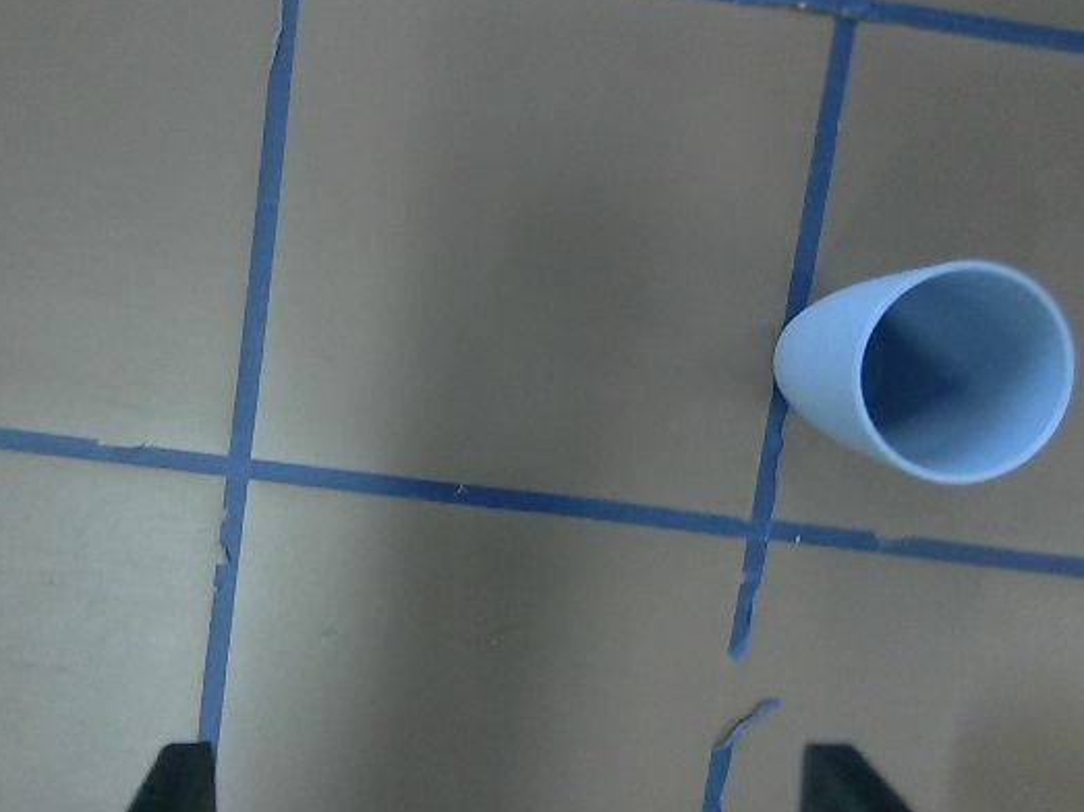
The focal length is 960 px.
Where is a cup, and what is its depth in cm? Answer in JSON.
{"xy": [933, 367], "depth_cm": 40.7}
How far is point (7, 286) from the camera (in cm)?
42.3
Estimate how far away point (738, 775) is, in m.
0.455
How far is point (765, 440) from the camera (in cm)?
43.5
